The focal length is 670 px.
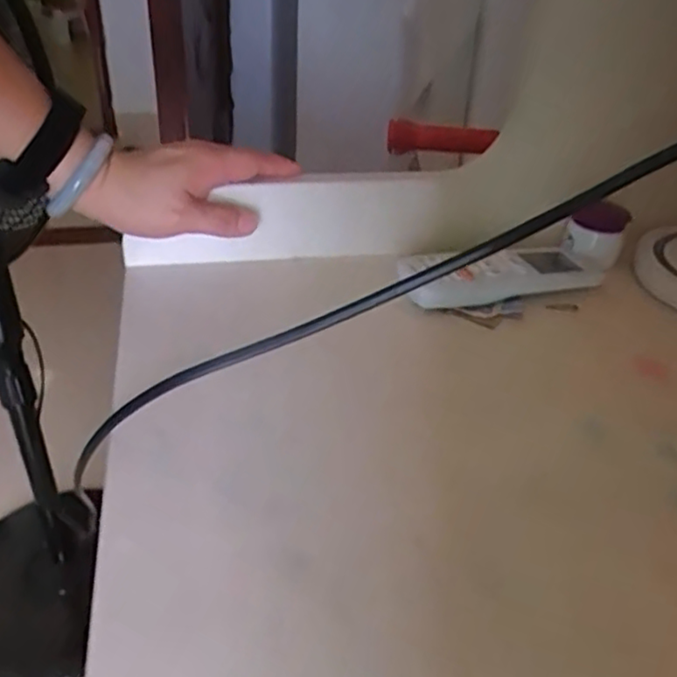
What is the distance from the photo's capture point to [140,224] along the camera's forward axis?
468 millimetres

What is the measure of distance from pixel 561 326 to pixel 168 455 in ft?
0.908

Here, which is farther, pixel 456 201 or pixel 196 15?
pixel 196 15

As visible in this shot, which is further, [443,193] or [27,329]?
[27,329]

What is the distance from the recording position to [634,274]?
50.1cm

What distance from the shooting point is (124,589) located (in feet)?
0.948

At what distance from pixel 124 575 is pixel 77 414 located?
2.320ft

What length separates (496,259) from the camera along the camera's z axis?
0.467m

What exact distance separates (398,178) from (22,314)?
0.626 m

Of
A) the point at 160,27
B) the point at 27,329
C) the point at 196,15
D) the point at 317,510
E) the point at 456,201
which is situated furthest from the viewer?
the point at 196,15

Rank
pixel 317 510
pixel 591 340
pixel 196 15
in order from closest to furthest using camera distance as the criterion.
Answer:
pixel 317 510, pixel 591 340, pixel 196 15

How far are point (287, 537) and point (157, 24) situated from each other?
1085mm

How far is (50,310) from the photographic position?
2.954ft

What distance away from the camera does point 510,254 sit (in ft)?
1.603

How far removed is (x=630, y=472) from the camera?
352 mm

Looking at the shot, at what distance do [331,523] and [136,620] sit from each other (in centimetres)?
9.3

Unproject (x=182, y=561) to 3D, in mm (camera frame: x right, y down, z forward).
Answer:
(-69, 99, 297)

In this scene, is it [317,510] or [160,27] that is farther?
[160,27]

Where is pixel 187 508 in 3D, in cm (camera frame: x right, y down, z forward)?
(-7.2, 8.1, 32.1)

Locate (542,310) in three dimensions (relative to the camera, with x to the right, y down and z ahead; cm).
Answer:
(14.3, -2.0, 47.3)

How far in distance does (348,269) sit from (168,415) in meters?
0.213

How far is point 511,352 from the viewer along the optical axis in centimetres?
43.5

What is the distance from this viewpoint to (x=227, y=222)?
1.562 feet
